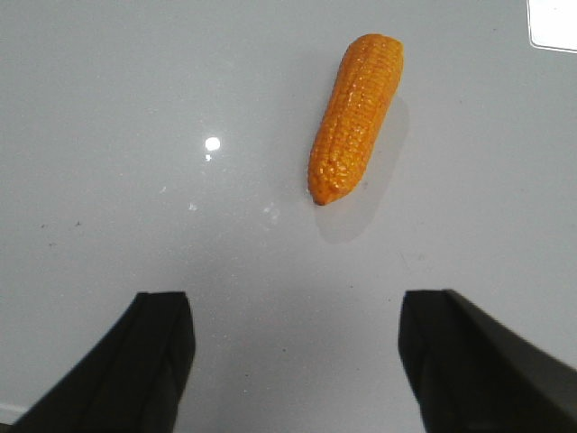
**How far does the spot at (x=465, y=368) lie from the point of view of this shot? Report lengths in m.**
0.082 metres.

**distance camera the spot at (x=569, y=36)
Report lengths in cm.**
37.3 centimetres.

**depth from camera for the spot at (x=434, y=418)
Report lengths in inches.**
3.4 inches.

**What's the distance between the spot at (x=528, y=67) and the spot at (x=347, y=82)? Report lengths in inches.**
6.5 inches.

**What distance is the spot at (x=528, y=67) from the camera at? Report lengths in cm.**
35.9 centimetres.

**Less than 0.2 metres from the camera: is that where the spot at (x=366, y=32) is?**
No.

